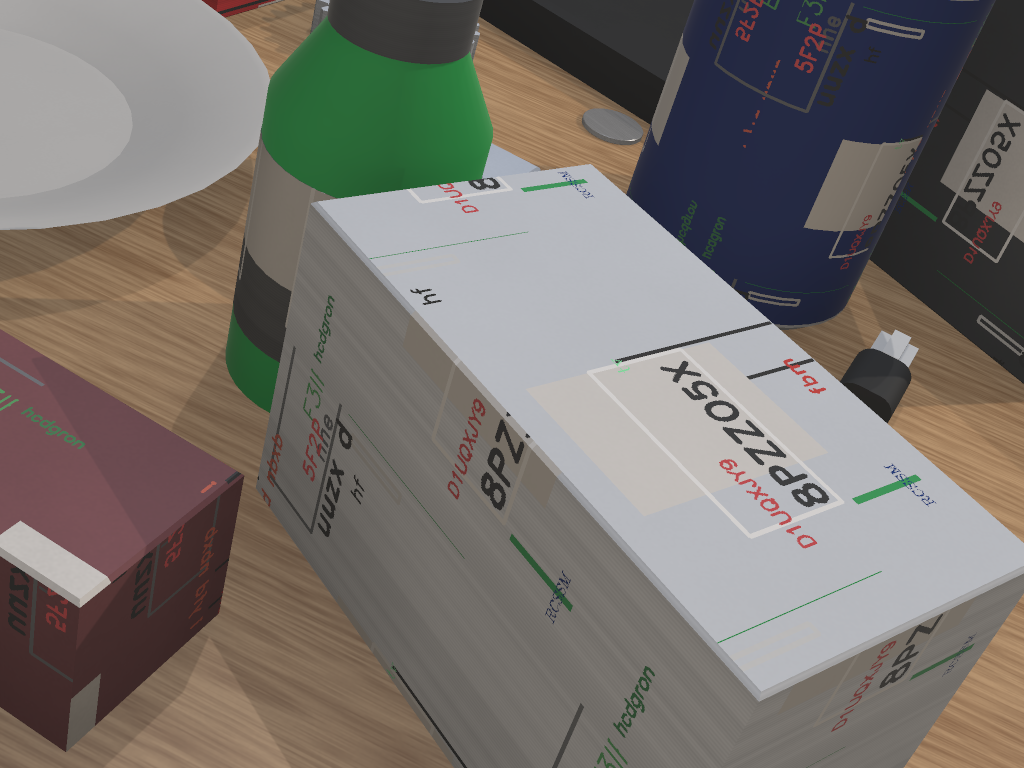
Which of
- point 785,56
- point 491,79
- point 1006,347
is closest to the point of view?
point 785,56

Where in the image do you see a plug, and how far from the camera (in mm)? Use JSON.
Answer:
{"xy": [882, 373], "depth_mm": 376}

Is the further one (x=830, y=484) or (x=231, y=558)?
(x=231, y=558)

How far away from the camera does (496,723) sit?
0.781ft

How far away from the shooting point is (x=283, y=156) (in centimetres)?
28.3

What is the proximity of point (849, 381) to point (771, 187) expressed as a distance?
0.183 feet

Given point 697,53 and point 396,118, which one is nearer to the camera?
point 396,118

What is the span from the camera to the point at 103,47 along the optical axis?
417mm

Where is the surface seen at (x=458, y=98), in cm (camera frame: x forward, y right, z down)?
(28.1, -1.1, -5.8)

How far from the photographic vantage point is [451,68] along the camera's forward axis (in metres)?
0.278

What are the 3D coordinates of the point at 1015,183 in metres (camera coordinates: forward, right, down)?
(0.402, 0.146, -0.058)

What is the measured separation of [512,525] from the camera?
22.2 cm

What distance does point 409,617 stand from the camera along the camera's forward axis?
0.835 ft

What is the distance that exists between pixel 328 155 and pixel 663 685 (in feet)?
0.429

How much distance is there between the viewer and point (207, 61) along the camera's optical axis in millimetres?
409

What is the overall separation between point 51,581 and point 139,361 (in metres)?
0.112

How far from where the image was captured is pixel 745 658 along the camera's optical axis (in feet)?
0.621

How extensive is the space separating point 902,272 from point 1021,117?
6.4 centimetres
